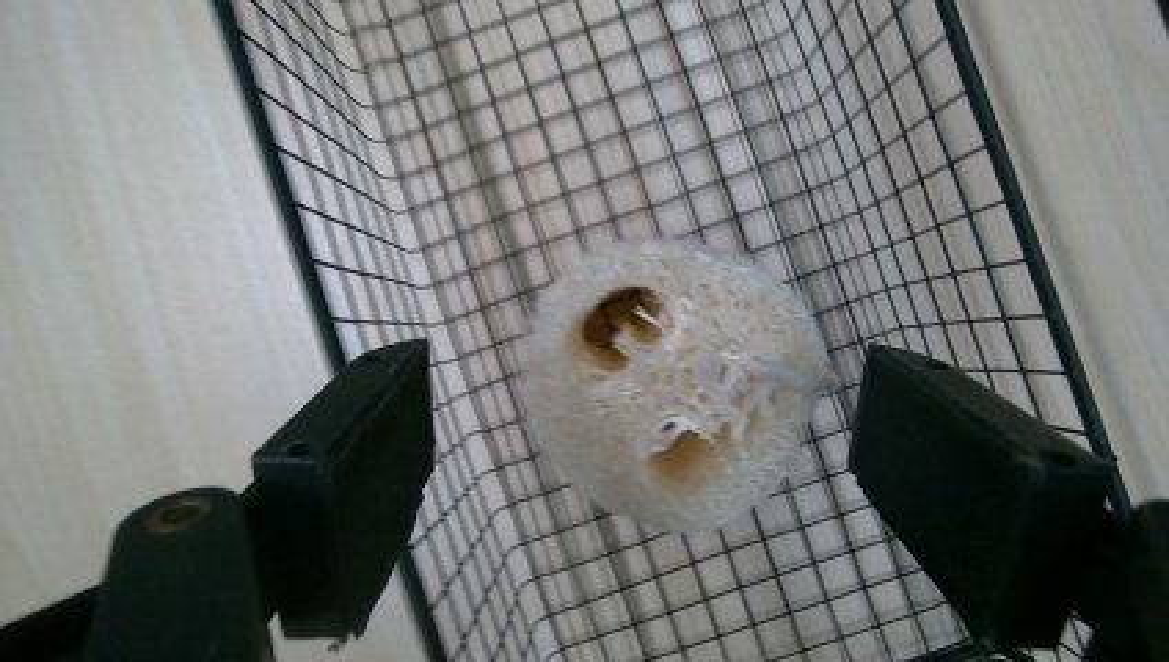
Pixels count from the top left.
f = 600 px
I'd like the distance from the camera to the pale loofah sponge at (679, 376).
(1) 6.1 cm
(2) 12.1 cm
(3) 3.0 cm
2
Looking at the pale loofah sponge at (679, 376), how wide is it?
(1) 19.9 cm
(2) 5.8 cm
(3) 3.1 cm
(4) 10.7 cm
2
